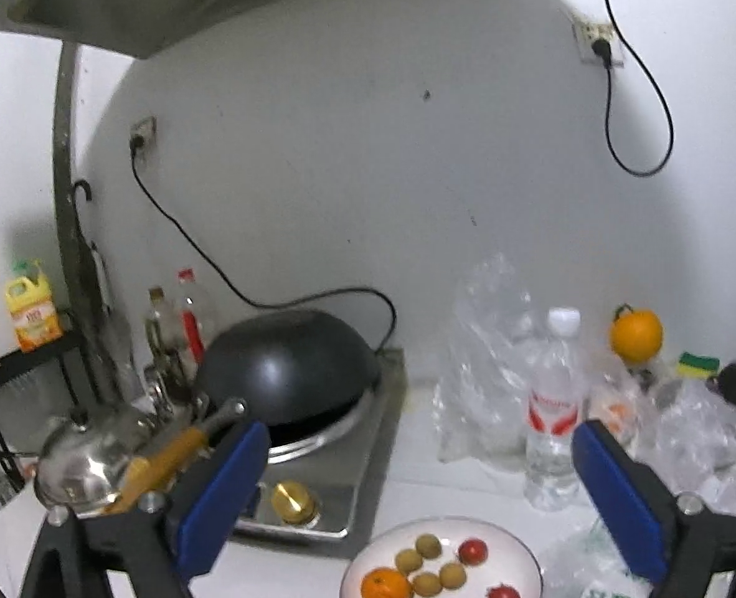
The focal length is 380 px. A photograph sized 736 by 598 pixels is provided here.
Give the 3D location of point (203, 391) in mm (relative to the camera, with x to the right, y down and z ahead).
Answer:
(-232, 124, 486)

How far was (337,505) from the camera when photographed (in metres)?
0.328

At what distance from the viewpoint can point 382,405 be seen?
503mm

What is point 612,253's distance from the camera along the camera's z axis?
22.61 inches

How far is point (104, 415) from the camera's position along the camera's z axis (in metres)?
0.571

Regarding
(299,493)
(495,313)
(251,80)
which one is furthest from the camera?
(251,80)

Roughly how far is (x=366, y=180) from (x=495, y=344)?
0.397 m

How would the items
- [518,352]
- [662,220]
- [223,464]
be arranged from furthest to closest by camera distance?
1. [662,220]
2. [518,352]
3. [223,464]

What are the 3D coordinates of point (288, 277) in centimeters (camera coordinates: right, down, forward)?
(-15.7, -4.3, 74.3)

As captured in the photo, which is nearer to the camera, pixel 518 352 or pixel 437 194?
pixel 518 352

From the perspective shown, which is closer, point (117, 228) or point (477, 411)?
point (477, 411)

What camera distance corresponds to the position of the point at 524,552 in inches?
10.52

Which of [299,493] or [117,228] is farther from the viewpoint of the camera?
[117,228]

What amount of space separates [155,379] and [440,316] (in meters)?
0.574

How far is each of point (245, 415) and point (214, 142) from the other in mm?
574

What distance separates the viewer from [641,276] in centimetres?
56.6

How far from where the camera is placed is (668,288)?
1.815 ft

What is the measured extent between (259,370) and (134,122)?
0.771 meters

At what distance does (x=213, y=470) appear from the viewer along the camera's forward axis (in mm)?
86

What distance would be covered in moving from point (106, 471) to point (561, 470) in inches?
26.43

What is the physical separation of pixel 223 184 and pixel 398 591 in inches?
29.74

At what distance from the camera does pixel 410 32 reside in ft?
1.887

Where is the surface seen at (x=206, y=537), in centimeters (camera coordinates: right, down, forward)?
(-4.0, 5.4, 7.0)
